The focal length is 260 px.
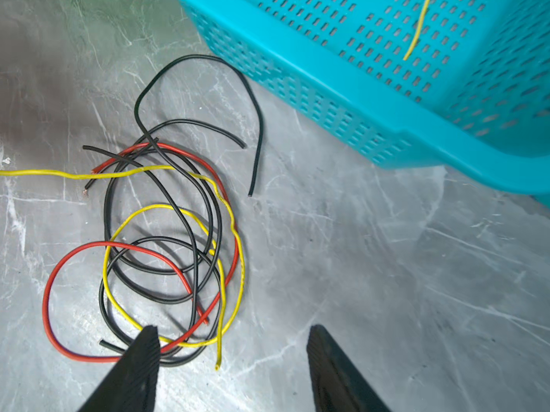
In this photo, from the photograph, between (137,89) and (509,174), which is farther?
(137,89)

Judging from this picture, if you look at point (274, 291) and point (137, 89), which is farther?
point (137, 89)

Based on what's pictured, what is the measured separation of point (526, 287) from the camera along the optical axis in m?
0.210

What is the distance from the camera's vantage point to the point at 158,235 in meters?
0.202

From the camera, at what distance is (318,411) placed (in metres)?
0.093

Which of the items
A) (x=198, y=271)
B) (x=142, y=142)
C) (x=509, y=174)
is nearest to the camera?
(x=509, y=174)

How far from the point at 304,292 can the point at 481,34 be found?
0.251m

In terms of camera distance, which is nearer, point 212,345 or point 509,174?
point 509,174

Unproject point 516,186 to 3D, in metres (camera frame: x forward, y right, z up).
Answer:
(0.110, 0.088, 0.007)

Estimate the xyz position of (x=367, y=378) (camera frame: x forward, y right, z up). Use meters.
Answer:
(0.193, 0.060, -0.109)

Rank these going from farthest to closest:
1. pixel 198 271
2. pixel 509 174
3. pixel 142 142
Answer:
pixel 142 142 → pixel 198 271 → pixel 509 174

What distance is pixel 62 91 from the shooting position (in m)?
0.221

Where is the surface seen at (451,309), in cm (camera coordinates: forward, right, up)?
(20.4, 12.0, -6.7)

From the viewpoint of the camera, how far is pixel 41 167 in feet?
0.677

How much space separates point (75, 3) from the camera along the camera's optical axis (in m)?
0.239

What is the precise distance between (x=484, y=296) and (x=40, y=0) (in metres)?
0.477

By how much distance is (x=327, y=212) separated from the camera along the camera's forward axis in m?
0.212

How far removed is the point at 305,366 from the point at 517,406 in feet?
0.434

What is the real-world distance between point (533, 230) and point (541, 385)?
0.094 m

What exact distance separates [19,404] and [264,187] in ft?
0.784

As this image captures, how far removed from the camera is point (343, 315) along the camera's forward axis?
0.654 feet

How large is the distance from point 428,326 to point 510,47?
0.186m

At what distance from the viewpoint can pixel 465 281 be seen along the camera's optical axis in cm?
20.8
